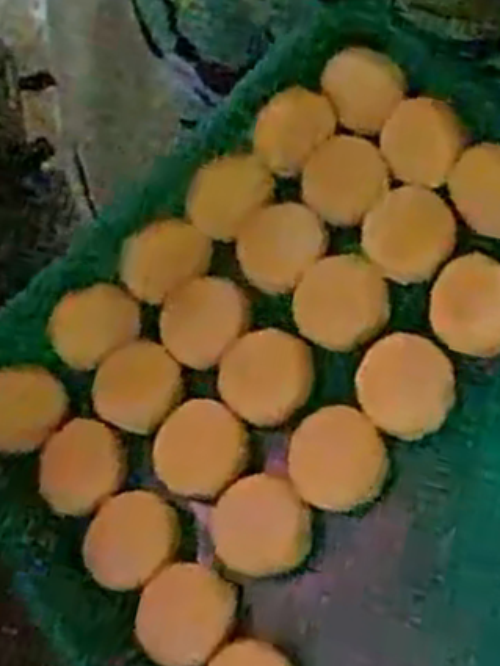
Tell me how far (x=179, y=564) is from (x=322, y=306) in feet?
0.387

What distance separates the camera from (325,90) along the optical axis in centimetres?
48.9

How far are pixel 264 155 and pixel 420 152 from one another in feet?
0.227

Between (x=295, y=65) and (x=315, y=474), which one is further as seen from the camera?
(x=295, y=65)

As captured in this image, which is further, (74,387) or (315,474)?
(74,387)

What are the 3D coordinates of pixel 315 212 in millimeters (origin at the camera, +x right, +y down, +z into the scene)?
(28, -52, 490)

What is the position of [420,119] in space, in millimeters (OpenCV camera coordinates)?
(70, -88, 464)

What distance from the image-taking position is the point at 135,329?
502mm

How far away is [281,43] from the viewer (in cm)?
56.2

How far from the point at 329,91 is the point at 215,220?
7.5 centimetres

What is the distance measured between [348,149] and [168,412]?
13.7cm

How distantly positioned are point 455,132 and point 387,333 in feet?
0.280

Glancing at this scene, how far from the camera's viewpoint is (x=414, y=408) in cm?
44.3

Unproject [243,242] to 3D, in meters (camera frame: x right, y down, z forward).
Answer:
(-0.003, -0.040, 0.500)

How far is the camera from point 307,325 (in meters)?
0.475

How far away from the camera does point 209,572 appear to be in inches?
18.00

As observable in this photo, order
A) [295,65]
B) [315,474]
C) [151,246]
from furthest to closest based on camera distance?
[295,65], [151,246], [315,474]

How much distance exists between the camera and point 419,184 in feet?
1.549

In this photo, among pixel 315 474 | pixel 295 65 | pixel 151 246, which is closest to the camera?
pixel 315 474

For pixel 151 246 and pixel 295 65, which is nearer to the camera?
pixel 151 246

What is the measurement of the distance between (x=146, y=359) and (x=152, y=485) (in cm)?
5.5

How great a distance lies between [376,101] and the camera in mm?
478

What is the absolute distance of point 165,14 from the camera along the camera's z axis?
586 millimetres
